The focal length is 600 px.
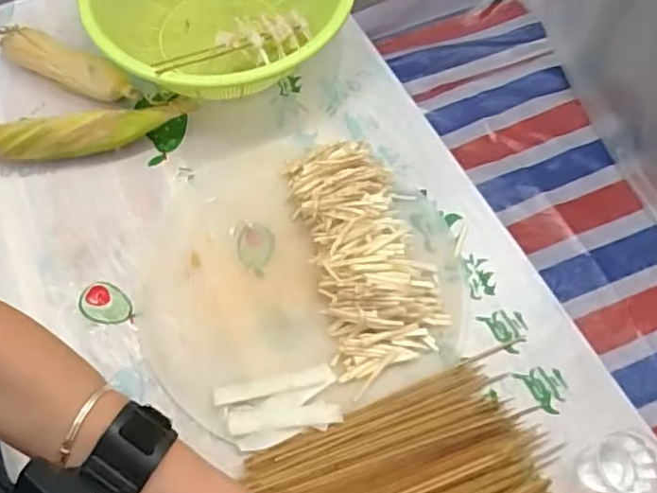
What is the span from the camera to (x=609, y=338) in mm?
1393

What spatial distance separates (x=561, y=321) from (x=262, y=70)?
1.341 ft

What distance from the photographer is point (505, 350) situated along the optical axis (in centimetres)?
65.1

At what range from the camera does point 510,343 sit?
0.654m

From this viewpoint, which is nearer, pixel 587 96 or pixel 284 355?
pixel 284 355

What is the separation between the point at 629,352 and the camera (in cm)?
138.9

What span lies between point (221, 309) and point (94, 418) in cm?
29.8

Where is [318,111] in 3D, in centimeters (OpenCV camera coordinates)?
(-1.5, -16.7, 74.6)

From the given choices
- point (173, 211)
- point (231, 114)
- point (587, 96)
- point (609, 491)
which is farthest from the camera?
point (587, 96)

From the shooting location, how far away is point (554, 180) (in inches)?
61.18

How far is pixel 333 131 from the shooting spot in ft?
2.422

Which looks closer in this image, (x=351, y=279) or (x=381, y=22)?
(x=351, y=279)

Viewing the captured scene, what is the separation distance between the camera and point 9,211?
0.649 m

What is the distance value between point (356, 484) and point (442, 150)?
38.4cm

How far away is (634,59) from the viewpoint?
1559 mm

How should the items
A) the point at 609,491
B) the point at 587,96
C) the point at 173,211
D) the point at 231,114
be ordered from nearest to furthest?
the point at 609,491
the point at 173,211
the point at 231,114
the point at 587,96

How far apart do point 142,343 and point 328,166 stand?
27.8 centimetres

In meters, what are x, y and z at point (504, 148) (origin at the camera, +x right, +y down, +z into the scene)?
(0.429, -0.249, 1.592)

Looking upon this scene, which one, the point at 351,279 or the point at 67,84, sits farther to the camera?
the point at 67,84

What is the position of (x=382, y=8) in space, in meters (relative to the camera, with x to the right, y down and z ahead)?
(0.148, -0.683, 1.747)

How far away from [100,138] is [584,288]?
1159 mm

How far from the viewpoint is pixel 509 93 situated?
1664 mm

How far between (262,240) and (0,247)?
0.296 meters
